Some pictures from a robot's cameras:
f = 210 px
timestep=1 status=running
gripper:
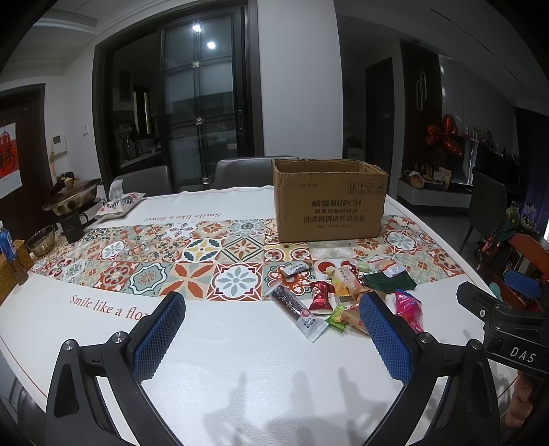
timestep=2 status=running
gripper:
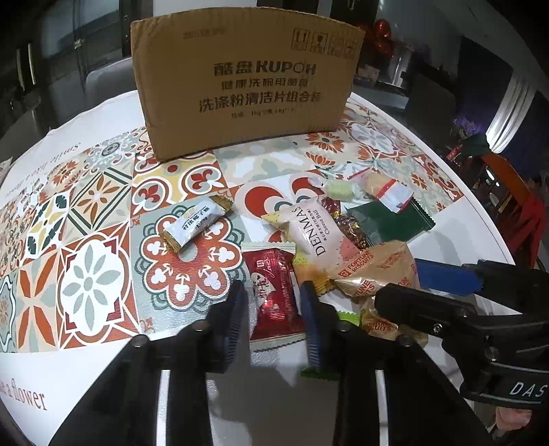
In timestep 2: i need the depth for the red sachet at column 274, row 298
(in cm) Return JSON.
{"result_cm": 10.8}

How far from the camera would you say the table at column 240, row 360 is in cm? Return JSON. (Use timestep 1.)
{"result_cm": 22.0}

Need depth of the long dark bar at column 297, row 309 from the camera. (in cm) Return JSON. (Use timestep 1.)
{"result_cm": 26.7}

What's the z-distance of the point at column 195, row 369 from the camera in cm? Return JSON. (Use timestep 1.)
{"result_cm": 20.5}

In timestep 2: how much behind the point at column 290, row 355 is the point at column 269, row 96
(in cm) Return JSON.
{"result_cm": 6.9}

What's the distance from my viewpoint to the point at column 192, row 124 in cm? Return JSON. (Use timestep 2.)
{"result_cm": 17.0}

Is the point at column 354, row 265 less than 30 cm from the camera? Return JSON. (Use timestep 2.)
{"result": true}

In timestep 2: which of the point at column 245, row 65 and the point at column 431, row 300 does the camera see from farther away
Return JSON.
{"result": "point at column 245, row 65"}

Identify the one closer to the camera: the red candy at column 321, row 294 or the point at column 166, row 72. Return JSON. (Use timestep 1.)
{"result": "red candy at column 321, row 294"}

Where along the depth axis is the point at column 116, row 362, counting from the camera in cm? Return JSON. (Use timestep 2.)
{"result_cm": 5.0}

